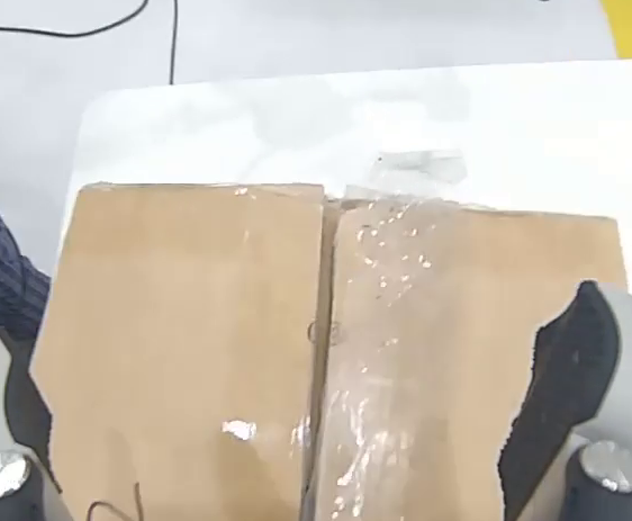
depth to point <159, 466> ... 19.8 centimetres
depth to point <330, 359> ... 21.1 centimetres
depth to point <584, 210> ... 42.0 centimetres
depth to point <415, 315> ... 21.6 centimetres
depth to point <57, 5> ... 136.6 centimetres
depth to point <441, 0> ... 137.4 centimetres
